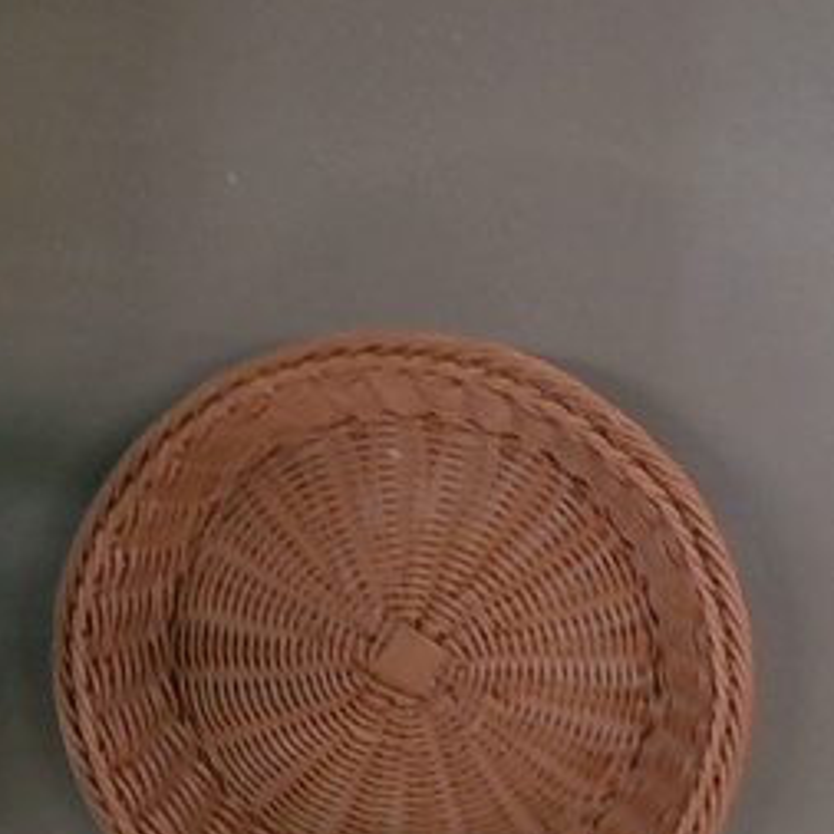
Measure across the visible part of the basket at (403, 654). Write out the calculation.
True span ≈ 29.0 cm
Opposite edges: (57, 667), (749, 667)
Span in pixels = 749 − 57 = 692 px
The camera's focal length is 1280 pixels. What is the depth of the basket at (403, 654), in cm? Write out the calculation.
Distance from the camera = focal length × true span ÷ span in pixels = 1280 × 29.0 ÷ 692 = 53.6 cm
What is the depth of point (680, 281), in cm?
54.9
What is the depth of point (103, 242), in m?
0.556
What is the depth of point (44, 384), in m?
0.569
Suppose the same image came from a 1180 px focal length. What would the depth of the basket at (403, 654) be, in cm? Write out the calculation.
Distance from the camera = focal length × true span ÷ span in pixels = 1180 × 29.0 ÷ 692 = 49.5 cm
